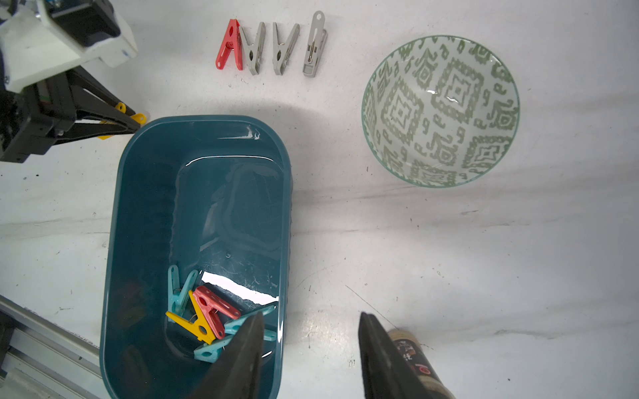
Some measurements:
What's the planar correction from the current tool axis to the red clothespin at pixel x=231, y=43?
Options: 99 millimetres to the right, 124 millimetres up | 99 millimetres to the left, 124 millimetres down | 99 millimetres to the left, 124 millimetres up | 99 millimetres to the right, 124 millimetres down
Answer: 99 millimetres to the left, 124 millimetres up
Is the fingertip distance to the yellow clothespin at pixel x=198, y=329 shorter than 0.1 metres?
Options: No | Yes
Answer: No
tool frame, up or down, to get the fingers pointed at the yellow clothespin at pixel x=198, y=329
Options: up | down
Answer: down
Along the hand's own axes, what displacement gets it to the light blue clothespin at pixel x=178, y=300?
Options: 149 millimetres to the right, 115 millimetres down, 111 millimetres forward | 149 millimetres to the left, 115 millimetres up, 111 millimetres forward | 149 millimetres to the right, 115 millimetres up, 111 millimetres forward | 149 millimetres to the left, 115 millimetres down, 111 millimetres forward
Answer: 149 millimetres to the left, 115 millimetres down, 111 millimetres forward
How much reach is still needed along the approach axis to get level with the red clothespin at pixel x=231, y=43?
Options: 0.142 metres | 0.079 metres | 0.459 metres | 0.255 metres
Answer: 0.255 metres
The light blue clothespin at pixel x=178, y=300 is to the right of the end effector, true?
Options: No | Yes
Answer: No
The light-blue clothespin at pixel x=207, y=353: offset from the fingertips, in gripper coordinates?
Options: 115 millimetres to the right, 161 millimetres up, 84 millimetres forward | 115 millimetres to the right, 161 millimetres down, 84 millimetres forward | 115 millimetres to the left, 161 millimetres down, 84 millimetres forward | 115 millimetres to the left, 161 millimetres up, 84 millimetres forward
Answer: 115 millimetres to the left, 161 millimetres down, 84 millimetres forward
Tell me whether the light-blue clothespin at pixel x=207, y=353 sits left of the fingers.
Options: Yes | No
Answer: Yes
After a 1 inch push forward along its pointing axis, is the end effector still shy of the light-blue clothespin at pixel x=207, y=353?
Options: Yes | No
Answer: Yes
